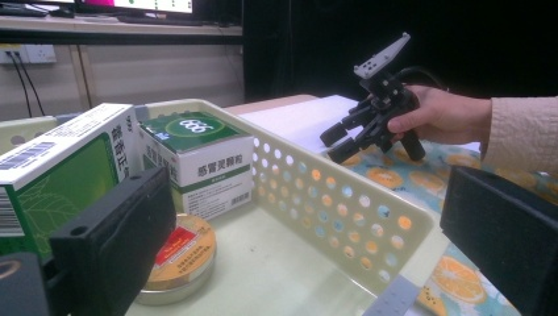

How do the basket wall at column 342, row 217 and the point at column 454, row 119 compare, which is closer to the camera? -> the basket wall at column 342, row 217
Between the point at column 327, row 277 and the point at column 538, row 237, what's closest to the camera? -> the point at column 538, row 237
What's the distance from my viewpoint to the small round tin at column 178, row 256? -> 19.9 cm
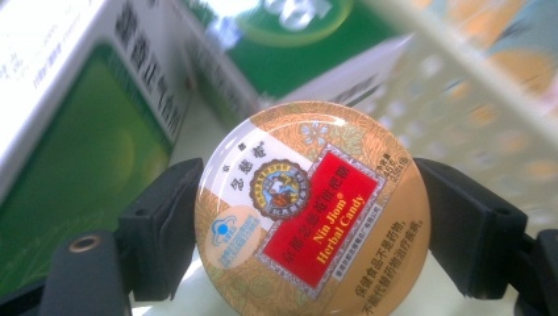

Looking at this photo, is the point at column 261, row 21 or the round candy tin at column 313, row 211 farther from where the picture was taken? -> the point at column 261, row 21
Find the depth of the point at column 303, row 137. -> 7.9 cm
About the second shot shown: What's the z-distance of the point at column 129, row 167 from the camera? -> 12.5 cm
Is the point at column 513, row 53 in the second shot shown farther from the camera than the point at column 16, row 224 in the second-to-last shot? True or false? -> true
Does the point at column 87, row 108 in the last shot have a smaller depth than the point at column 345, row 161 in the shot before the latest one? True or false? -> true
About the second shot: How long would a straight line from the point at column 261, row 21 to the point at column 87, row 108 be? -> 7.3 cm
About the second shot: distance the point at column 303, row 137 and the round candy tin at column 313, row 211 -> 2.0 cm
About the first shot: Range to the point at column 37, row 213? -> 15.6 cm
